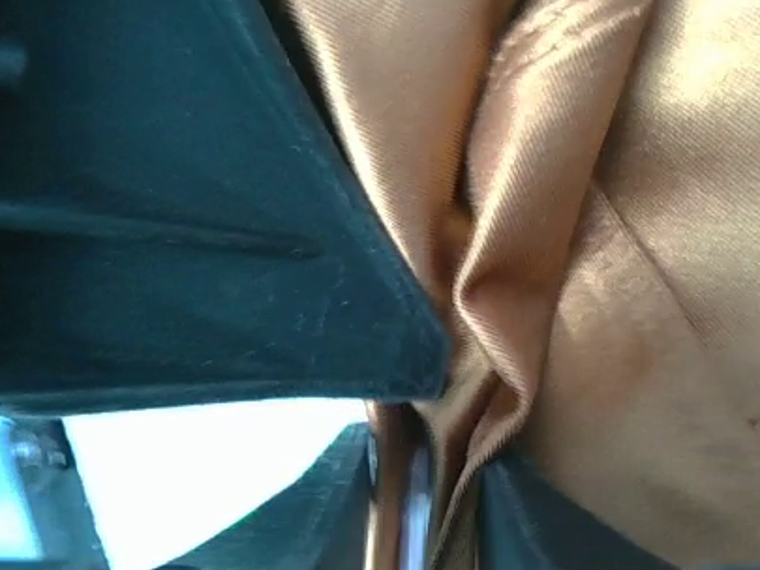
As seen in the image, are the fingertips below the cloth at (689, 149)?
Yes.
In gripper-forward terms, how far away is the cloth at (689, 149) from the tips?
16 mm more.
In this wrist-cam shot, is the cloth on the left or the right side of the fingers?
The answer is right.
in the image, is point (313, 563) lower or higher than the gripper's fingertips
In the image, point (313, 563) appears lower than the gripper's fingertips.
